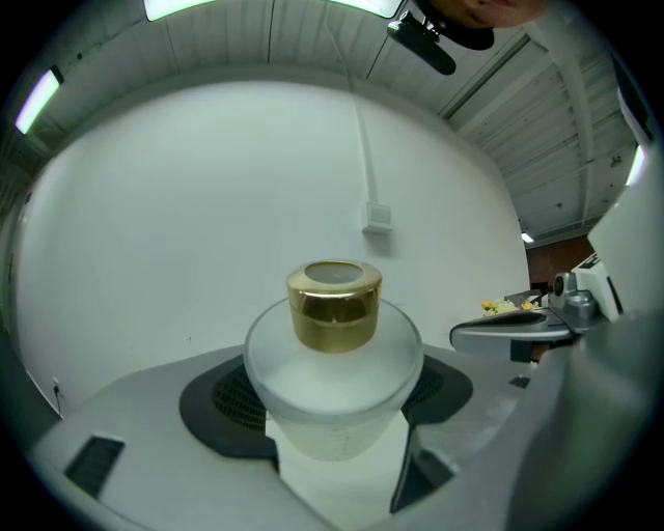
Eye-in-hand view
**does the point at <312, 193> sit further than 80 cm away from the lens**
nope

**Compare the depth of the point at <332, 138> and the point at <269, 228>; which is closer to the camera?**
point at <269, 228>

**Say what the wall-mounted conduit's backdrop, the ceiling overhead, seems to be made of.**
The ceiling seems to be made of ribbed metal panels.

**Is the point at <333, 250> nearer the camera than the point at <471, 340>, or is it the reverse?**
point at <471, 340>

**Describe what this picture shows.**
A wide-angle view shows a frosted, translucent container with a shiny gold piece on top, sitting in front of a gray surface with a plain white wall behind it.

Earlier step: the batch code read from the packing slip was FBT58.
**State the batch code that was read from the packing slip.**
The batch code was FBT58.

